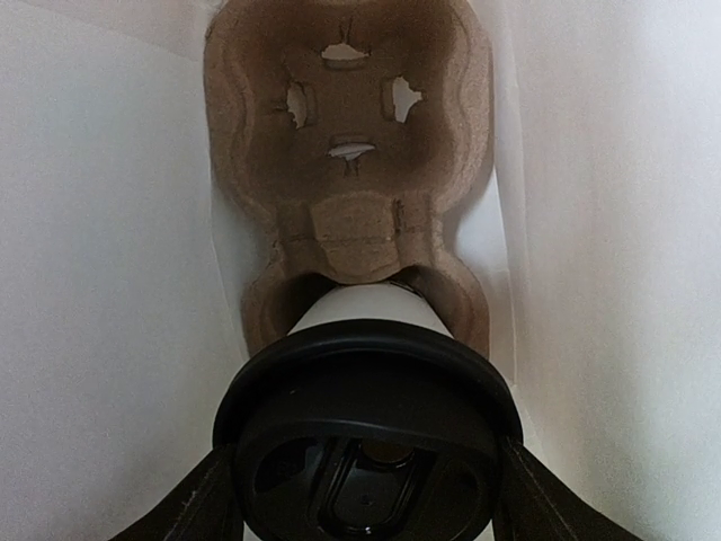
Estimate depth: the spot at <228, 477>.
That's 3.3 in.
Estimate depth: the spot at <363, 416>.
That's 3.0 in.
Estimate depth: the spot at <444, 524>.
That's 3.3 in.
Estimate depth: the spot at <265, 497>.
That's 3.2 in.
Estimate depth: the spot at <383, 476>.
That's 3.3 in.
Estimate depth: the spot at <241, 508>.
That's 3.2 in.
